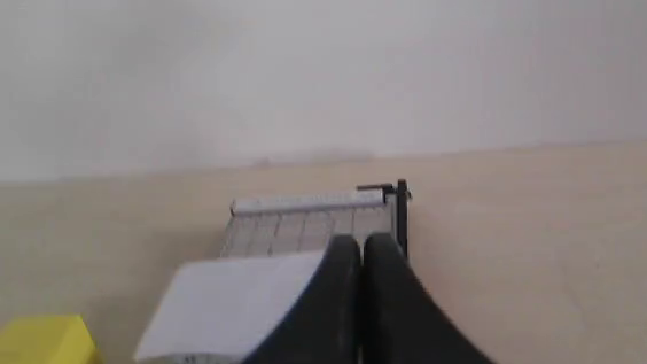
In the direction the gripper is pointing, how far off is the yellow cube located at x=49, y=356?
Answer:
That'd be 24.8 centimeters.
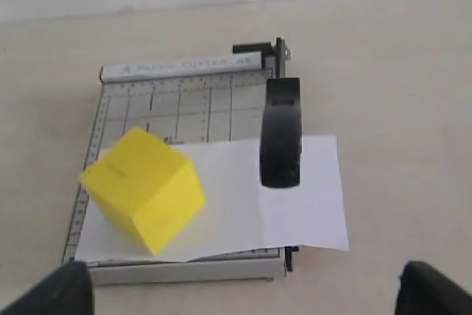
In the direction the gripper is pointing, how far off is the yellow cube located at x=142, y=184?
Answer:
That'd be 24.5 centimeters.
